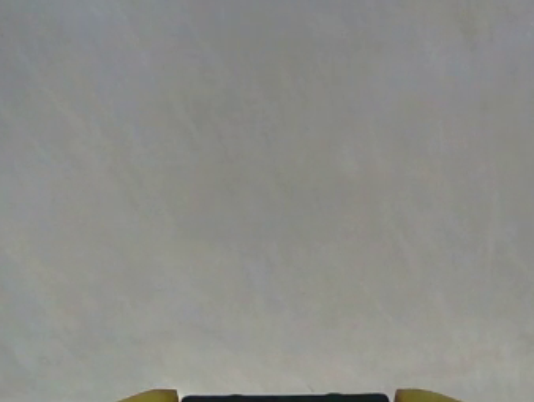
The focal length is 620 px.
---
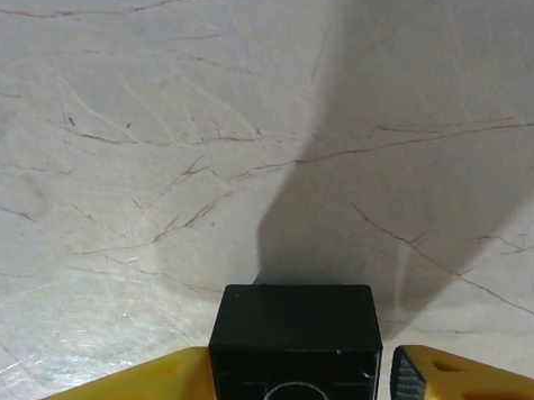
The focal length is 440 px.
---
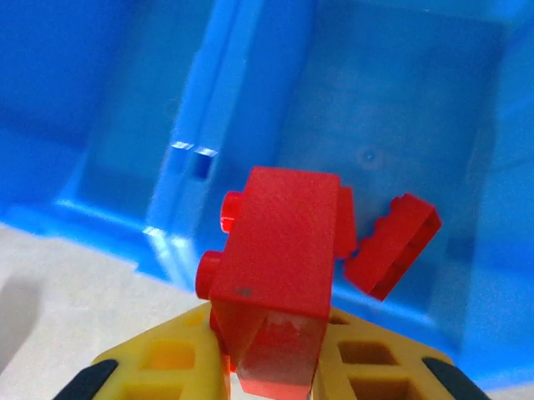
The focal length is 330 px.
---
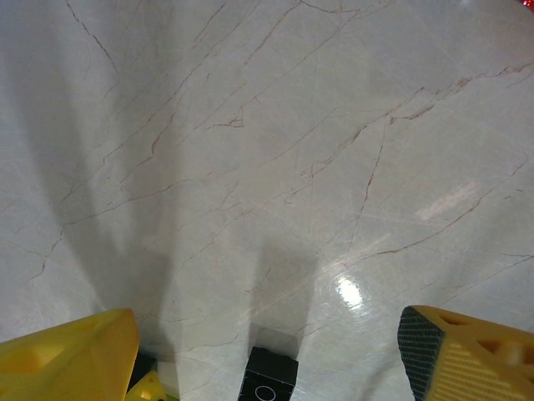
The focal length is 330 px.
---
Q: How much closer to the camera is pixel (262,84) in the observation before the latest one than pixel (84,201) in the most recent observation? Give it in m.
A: 0.051 metres.
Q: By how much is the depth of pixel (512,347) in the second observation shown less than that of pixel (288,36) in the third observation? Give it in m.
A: 0.080 metres.
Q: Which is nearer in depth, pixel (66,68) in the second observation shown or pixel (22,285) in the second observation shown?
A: Pixel (66,68) in the second observation shown.
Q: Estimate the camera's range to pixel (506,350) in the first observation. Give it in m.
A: 0.158 metres.
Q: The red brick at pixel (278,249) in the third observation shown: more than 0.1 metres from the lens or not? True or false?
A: False.
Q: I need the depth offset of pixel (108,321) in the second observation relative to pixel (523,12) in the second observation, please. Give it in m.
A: 0.038 metres.
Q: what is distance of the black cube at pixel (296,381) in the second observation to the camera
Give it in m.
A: 0.082 metres.
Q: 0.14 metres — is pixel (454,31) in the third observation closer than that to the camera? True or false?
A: False.
